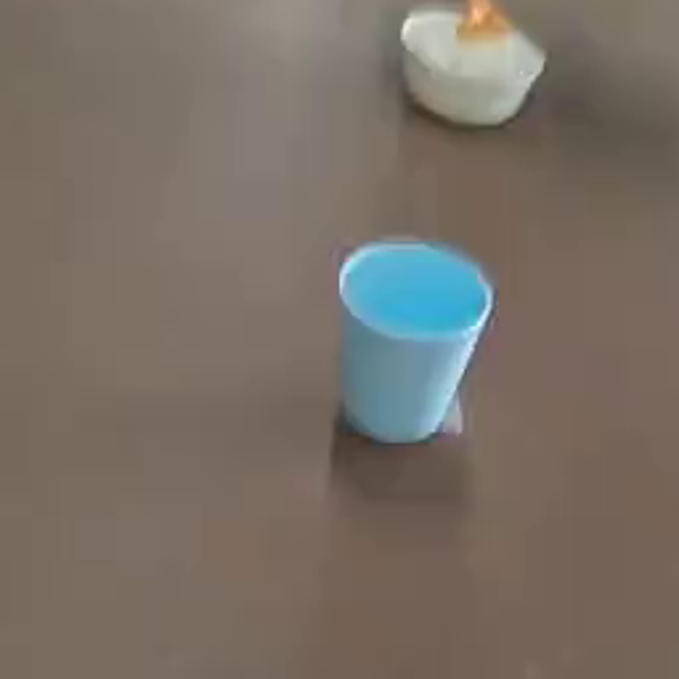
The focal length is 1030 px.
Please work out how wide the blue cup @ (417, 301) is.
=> around 6.6 cm
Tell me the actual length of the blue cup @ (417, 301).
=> around 10.4 cm
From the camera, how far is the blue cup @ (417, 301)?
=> around 54.2 cm
